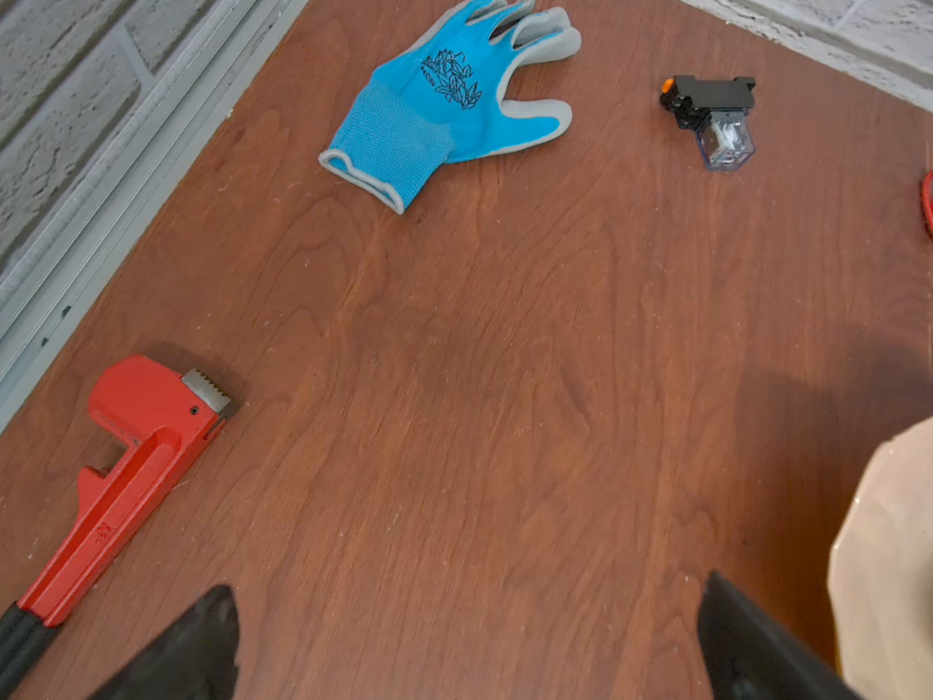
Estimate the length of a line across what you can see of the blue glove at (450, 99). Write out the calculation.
Actual size ≈ 9.1 cm
Endpoints: (420, 38), (479, 157)
Size in pixels = √((479 - 420)² + (157 - 38)²) = 133 px
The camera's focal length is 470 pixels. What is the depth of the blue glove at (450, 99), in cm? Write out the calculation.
Depth = focal length · actual size / size in pixels = 470 · 9.1 / 133 = 32.2 cm
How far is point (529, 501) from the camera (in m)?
0.267
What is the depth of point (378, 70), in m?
0.323
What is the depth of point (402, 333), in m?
0.288
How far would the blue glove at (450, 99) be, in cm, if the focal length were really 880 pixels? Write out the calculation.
Depth = focal length · actual size / size in pixels = 880 · 9.1 / 133 = 60.2 cm
